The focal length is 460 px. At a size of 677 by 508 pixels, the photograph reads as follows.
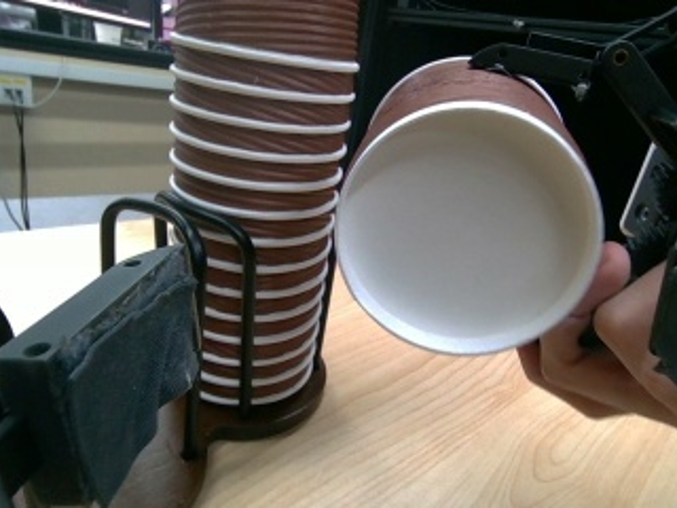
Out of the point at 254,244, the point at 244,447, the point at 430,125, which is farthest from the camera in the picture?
the point at 244,447

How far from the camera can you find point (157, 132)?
1.556 meters

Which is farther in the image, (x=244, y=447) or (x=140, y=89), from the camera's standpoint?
(x=140, y=89)

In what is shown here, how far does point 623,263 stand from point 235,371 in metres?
0.195

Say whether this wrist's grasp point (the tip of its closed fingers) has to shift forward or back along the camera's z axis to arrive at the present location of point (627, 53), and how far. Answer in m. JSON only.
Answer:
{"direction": "forward", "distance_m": 0.025}

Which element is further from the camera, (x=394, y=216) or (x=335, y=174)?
(x=335, y=174)

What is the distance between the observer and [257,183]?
21.0cm

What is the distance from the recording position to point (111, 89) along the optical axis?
1.422 m

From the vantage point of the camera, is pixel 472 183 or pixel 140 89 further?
pixel 140 89

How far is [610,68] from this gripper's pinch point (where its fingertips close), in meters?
0.095

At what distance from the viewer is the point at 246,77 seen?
0.192 m

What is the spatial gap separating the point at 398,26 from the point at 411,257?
1506 mm

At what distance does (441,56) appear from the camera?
52.85 inches

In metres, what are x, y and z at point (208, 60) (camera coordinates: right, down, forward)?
(-0.053, -0.080, 0.195)

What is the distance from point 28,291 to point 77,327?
0.371 meters

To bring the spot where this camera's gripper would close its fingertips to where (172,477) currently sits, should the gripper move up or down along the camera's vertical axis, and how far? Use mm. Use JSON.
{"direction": "down", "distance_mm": 103}

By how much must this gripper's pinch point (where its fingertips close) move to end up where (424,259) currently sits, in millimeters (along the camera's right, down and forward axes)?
(2, -1, 1)

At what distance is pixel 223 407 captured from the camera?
26.7cm

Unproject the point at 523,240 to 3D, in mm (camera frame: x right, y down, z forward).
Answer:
(43, -3, 105)

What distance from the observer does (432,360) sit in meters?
0.361

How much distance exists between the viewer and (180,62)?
0.678ft

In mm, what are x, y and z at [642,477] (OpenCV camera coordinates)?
(191, 141, 272)

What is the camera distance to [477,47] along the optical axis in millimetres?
1231

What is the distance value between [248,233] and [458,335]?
130mm

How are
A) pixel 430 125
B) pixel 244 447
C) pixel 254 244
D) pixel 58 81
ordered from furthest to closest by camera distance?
pixel 58 81 > pixel 244 447 > pixel 254 244 > pixel 430 125

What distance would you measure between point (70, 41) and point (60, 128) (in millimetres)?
442

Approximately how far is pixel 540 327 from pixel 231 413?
203 mm
